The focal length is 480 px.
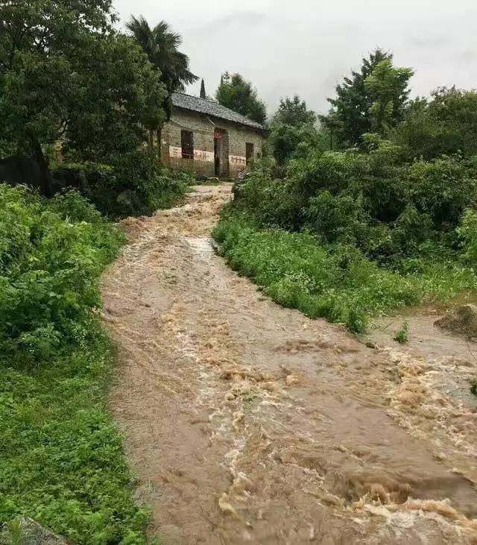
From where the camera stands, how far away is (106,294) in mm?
10531

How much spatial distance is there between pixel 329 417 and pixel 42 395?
11.7ft

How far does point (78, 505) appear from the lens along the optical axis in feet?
13.5

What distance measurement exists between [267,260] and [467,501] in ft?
27.5

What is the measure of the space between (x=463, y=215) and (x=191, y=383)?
11084mm

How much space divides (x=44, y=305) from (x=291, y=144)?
1158 inches

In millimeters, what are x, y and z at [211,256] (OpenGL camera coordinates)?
(-818, 470, -14523)

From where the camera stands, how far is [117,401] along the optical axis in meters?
6.26

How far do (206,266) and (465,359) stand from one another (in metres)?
7.44

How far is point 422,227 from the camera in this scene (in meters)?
14.4

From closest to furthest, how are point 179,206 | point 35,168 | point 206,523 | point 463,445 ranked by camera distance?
point 206,523
point 463,445
point 35,168
point 179,206

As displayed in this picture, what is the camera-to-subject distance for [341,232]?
14094 mm

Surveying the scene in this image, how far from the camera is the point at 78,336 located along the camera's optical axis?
7215 mm

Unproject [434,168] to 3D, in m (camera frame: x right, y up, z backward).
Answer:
(6.42, 3.39, -15.80)

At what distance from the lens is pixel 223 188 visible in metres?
26.4

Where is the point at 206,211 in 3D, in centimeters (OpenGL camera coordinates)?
(-130, 252, -1989)

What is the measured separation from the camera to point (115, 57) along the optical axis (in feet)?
52.9

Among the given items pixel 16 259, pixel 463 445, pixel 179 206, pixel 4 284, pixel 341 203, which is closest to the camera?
pixel 463 445

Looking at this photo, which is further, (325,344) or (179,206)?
(179,206)

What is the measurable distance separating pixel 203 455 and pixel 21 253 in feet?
16.4

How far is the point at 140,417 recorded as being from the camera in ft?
19.5

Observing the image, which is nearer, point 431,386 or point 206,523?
point 206,523
